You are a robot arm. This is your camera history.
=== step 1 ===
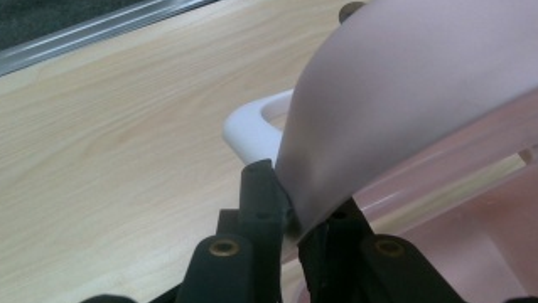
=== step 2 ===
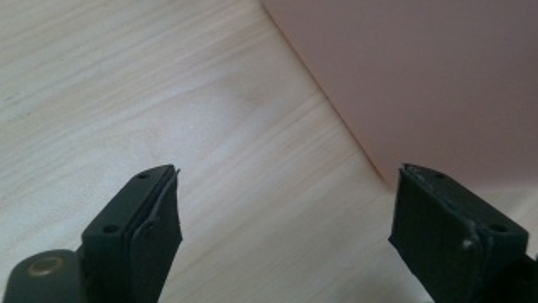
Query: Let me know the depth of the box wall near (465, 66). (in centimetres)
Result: 11 cm
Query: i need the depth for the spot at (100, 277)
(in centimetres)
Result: 7 cm
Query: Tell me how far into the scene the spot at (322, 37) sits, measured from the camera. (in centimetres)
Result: 17 cm
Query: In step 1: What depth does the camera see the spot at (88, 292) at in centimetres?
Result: 28 cm
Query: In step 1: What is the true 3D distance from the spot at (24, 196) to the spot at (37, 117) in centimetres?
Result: 8 cm
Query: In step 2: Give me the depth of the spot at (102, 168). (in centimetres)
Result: 17 cm
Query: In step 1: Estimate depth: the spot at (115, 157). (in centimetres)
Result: 33 cm
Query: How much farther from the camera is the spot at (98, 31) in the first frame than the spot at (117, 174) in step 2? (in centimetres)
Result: 95 cm
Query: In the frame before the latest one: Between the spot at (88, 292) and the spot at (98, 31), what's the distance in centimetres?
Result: 104 cm
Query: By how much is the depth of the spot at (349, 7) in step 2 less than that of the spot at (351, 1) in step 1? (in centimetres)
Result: 29 cm
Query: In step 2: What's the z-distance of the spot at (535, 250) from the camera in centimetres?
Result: 20 cm
